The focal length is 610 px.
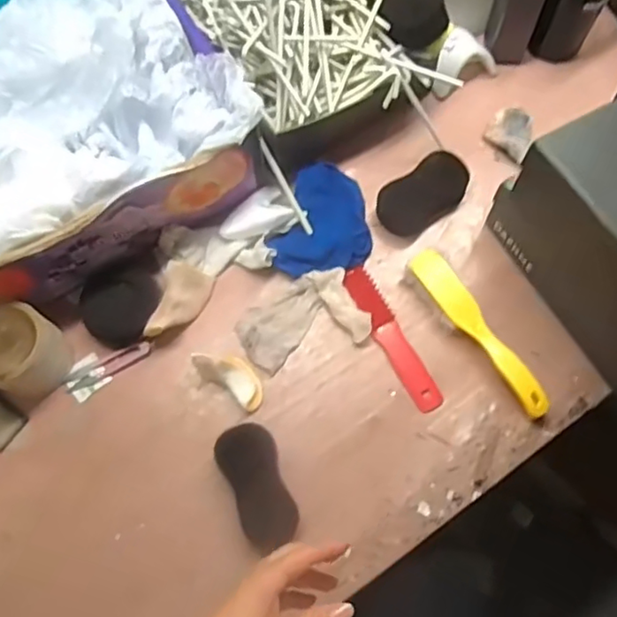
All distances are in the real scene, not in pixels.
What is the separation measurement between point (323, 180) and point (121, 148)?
0.24 m

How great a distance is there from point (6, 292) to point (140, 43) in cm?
29.1

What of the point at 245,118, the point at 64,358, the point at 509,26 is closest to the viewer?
the point at 245,118

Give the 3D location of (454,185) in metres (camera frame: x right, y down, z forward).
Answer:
(0.184, -0.153, 0.756)

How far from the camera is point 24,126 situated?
2.165 ft

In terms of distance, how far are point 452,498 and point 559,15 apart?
2.069 feet

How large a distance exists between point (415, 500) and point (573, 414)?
0.679 ft

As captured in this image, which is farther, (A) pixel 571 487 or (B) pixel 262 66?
(A) pixel 571 487

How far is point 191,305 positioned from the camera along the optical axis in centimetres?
72.9

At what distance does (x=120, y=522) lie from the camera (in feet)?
2.16

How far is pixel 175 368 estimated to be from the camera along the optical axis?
2.334ft

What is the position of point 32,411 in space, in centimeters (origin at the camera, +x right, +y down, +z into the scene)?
(-31.0, 11.7, 70.2)

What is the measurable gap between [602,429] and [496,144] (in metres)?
0.76

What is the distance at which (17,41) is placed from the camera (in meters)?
0.63

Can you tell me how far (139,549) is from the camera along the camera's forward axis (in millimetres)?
646

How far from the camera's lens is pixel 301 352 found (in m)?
0.72

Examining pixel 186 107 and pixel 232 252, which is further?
pixel 232 252

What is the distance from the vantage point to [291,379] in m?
0.71

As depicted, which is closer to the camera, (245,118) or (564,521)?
(245,118)

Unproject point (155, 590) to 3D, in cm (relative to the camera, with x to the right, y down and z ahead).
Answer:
(-15.6, 29.1, 62.6)

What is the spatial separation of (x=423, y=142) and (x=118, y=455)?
0.53 m

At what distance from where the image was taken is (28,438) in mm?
691

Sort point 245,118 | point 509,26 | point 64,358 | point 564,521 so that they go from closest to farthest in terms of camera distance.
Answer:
point 245,118
point 64,358
point 509,26
point 564,521
